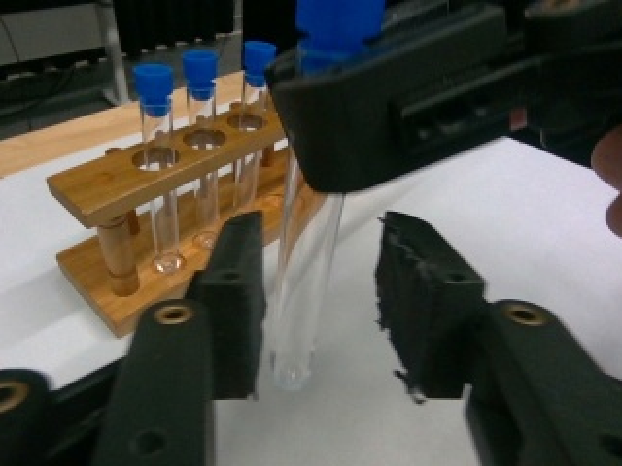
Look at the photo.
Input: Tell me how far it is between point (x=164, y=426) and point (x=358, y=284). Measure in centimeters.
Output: Going straight from point (x=164, y=426) to point (x=358, y=284) covers 22.5 cm.
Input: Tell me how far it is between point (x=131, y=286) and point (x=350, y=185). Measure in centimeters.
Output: Going straight from point (x=131, y=286) to point (x=350, y=185) covers 17.7 cm.
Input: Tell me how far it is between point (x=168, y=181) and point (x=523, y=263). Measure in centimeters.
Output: Going straight from point (x=168, y=181) to point (x=523, y=263) covers 24.6 cm.
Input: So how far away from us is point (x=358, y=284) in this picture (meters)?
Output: The depth of point (x=358, y=284) is 0.269 m.
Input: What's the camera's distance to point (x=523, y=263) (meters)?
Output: Measured from the camera, point (x=523, y=263) is 0.304 m away.
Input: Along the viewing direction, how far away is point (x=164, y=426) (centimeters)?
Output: Point (x=164, y=426) lies at roughly 4.9 cm from the camera.
